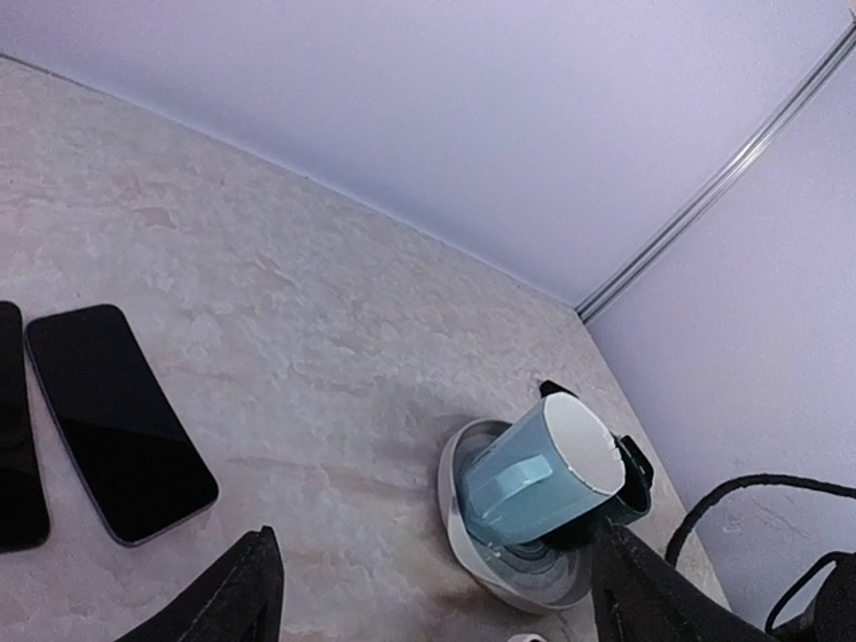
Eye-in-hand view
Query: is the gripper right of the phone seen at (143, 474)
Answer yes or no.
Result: yes
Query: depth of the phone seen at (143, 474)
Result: The depth is 210 millimetres.
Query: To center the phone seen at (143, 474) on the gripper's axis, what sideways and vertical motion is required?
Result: Go 152 millimetres to the left and 78 millimetres down.
